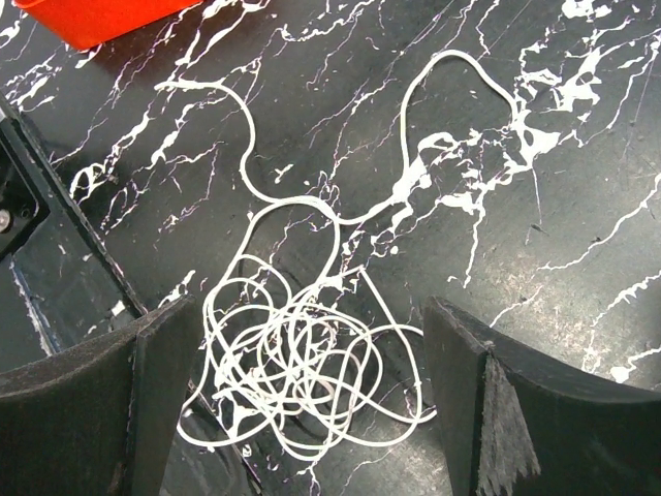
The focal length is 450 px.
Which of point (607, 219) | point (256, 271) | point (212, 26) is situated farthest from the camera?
point (212, 26)

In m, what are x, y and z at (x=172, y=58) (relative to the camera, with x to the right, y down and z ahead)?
(-0.124, -0.149, 0.351)

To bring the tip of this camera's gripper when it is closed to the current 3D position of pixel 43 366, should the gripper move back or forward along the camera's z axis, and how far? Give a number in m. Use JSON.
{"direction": "back", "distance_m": 0.062}

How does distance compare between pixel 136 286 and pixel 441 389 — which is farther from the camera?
pixel 136 286

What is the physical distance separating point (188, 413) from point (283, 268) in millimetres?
108

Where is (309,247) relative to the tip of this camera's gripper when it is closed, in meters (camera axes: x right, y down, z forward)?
(-0.006, -0.019, 0.123)

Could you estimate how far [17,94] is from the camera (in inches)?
16.18

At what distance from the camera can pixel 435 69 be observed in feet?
0.89

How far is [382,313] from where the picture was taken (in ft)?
0.81

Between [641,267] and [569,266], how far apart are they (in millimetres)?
31

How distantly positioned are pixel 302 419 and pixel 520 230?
156 mm

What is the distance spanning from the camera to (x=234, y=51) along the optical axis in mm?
331

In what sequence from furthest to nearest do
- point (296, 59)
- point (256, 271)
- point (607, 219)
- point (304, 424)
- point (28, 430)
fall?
point (296, 59), point (256, 271), point (304, 424), point (607, 219), point (28, 430)

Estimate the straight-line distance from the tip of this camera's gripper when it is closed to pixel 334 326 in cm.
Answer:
10.9

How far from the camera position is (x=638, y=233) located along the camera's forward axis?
0.702 ft

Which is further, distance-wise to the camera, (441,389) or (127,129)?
(127,129)

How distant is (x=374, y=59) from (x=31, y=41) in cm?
34.7

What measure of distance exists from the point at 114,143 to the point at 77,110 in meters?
0.06

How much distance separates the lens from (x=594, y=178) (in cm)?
22.7

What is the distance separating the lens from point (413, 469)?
22.3cm

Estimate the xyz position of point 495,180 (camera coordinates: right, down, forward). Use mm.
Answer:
(90, -37, 244)

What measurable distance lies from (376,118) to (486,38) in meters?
0.08

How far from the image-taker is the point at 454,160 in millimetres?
254

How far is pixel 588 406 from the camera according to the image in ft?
0.18

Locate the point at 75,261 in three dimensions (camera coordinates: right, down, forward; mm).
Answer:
(-194, 11, 340)

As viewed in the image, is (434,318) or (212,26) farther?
(212,26)

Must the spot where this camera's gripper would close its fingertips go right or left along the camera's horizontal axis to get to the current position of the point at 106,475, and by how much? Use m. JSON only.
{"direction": "left", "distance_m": 0.037}
